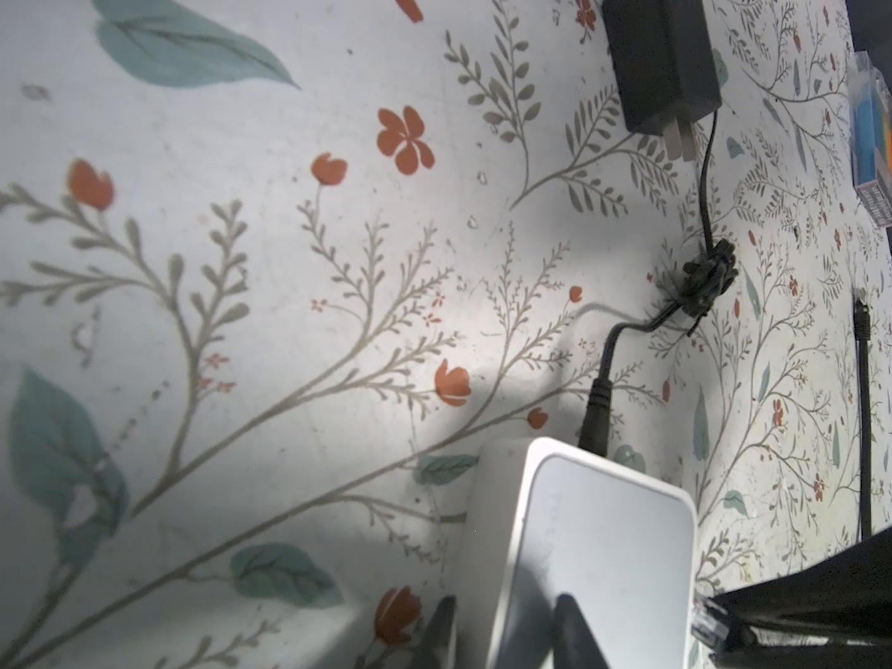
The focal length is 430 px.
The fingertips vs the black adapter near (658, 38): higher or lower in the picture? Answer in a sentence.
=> In the picture, the fingertips appear lower than the black adapter near (658, 38).
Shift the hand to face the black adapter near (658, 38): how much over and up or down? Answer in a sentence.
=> Shift it 60 millimeters right and 123 millimeters up.
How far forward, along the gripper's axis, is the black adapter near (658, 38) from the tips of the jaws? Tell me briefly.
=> About 133 millimeters along the axis.
